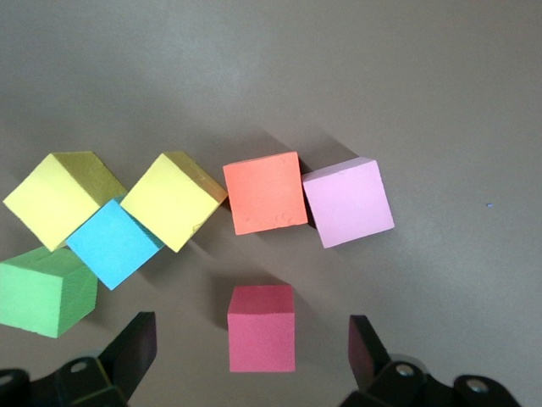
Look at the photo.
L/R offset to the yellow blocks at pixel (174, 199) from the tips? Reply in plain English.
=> The side-to-side move that centers the gripper on the yellow blocks at pixel (174, 199) is 2.9 in to the left.
